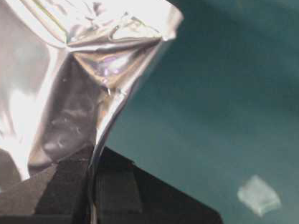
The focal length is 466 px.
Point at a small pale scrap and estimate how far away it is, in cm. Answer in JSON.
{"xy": [259, 195], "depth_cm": 18.4}
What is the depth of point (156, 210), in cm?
9.3
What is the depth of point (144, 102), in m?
0.199
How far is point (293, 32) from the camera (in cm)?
16.4
